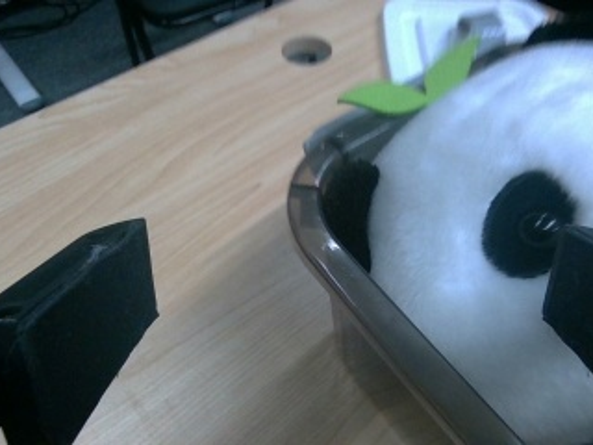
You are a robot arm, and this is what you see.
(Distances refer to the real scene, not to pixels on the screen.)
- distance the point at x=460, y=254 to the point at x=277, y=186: 7.1 in
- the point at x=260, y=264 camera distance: 10.3 in
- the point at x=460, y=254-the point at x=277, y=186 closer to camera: the point at x=460, y=254
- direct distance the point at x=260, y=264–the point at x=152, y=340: 3.1 in
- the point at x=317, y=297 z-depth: 9.8 in
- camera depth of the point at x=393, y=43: 15.2 in
